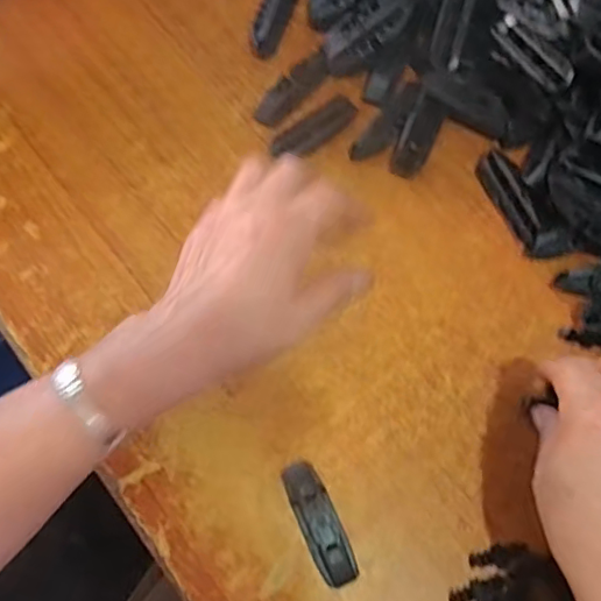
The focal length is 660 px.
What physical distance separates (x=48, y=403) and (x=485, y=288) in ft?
0.947

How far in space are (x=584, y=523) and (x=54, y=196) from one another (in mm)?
388

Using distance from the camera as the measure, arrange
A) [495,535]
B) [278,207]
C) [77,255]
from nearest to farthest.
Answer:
[278,207] < [495,535] < [77,255]

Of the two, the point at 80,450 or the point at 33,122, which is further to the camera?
the point at 33,122

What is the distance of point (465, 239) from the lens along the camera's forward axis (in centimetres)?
46.5

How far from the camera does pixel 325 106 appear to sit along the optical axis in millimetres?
488

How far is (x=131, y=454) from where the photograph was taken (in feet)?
1.319

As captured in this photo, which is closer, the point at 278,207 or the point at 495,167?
the point at 278,207

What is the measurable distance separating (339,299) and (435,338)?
100 mm

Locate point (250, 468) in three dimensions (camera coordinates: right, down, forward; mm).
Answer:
(-31, 104, 401)

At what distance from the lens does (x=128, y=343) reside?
1.057 ft

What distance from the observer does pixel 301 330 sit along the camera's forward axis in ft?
1.123

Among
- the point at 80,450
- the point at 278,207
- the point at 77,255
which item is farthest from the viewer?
the point at 77,255

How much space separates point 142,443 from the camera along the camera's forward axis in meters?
0.405

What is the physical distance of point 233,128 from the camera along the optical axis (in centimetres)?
49.1

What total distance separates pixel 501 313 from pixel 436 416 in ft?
0.279

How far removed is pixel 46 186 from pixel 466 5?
0.325m

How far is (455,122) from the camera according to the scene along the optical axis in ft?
1.618

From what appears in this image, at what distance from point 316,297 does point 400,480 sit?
133mm

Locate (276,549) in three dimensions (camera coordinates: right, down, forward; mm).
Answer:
(-14, 148, 384)

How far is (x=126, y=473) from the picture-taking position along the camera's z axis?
1.306 feet

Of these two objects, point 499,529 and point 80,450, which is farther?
point 499,529

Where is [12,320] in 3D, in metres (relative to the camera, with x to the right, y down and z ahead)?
(-0.191, 0.014, 0.430)
